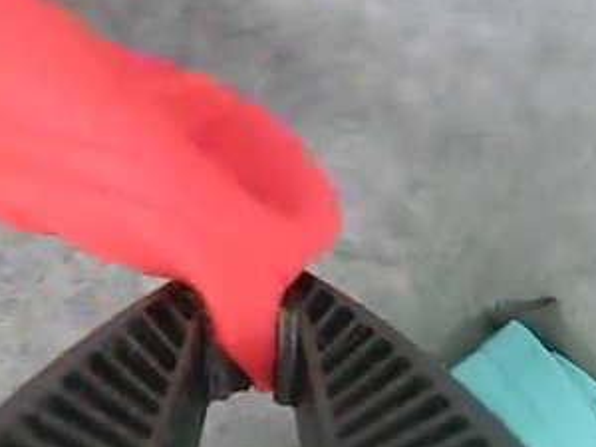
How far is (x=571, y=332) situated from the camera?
0.363 meters

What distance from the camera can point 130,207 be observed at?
0.136m

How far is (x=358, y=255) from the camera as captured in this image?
33.4 cm

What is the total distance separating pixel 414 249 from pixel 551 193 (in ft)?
0.209

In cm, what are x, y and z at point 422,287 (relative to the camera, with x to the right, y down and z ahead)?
(4.7, 2.4, 34.3)

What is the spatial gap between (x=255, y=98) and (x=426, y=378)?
0.223 meters

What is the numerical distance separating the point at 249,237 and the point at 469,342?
23.1 centimetres

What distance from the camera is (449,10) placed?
1.113 feet

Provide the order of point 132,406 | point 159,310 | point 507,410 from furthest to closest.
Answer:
point 507,410
point 159,310
point 132,406

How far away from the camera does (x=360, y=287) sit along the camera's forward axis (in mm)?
335

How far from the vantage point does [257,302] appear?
13.2 cm

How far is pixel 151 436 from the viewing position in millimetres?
100

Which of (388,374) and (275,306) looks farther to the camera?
(275,306)

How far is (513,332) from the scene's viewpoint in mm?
323

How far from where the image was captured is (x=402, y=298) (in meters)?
0.340

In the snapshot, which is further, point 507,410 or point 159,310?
point 507,410

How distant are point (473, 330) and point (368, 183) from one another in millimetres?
72

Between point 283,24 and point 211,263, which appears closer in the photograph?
point 211,263

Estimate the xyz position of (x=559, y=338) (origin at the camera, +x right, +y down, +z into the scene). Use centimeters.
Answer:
(10.0, 4.4, 34.6)

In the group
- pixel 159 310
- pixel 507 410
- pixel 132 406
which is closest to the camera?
pixel 132 406

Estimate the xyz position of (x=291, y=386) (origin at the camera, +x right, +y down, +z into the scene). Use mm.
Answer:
(-1, 22, 125)

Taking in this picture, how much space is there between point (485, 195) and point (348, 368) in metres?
0.248

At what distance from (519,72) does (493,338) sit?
0.105m
